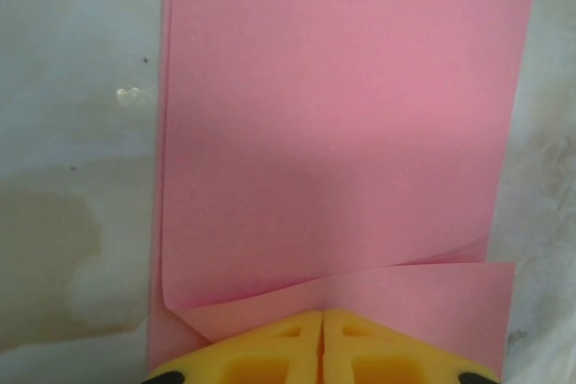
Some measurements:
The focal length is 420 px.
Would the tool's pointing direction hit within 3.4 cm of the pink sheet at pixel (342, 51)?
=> No
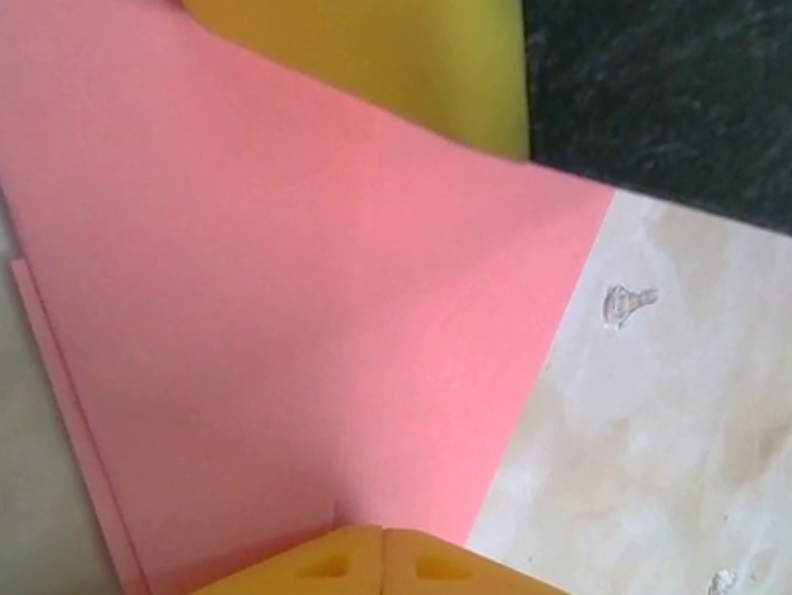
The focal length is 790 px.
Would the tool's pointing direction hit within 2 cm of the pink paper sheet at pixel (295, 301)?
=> No
